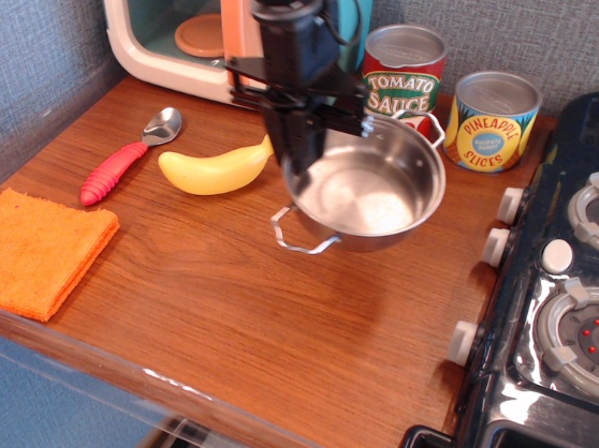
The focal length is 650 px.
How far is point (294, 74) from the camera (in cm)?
37.9
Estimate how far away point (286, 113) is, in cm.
41.2
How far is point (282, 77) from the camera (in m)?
0.386
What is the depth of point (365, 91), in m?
0.367
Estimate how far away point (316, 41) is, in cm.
37.7
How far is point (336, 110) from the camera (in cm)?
39.1
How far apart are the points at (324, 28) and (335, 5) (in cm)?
1.5
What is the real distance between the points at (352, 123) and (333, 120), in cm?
1.3
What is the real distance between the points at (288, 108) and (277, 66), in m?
0.032
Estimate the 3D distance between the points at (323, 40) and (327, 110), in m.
0.041
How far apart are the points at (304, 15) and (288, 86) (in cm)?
4.4
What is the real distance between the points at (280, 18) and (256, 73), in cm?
5.5
